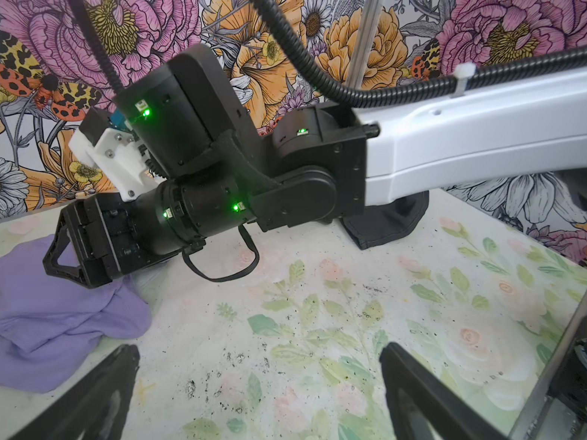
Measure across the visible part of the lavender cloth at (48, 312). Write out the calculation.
True size ≈ 17.9 cm
Opposite edges: (11, 251), (81, 364)
Size in pixels = √((81 − 11)² + (364 − 251)²) = 133 px
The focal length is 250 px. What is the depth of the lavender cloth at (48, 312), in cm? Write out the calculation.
Distance = focal length × true size / size in pixels = 250 × 17.9 / 133 = 33.6 cm
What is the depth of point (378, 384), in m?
0.33
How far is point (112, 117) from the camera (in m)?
0.24
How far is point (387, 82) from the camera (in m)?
0.80
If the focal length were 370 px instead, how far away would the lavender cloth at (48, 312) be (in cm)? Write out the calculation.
Distance = focal length × true size / size in pixels = 370 × 17.9 / 133 = 49.8 cm
